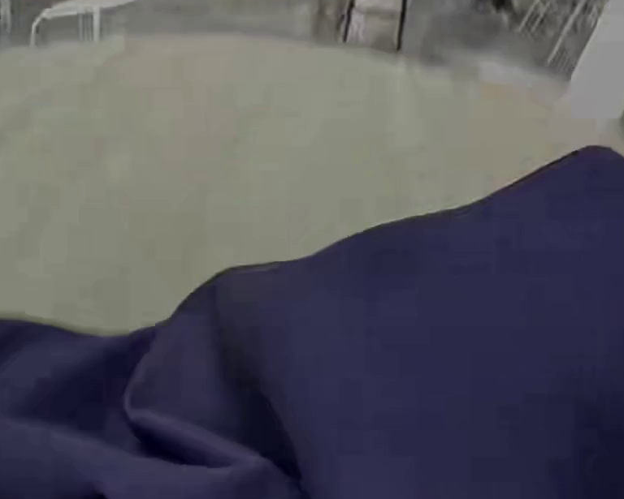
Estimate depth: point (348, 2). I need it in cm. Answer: 265.8
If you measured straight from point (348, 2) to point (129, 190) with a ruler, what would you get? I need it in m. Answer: 2.742
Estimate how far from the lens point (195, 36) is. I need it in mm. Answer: 735
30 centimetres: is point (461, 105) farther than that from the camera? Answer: Yes
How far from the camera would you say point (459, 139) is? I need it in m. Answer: 0.511
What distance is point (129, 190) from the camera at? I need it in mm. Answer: 355
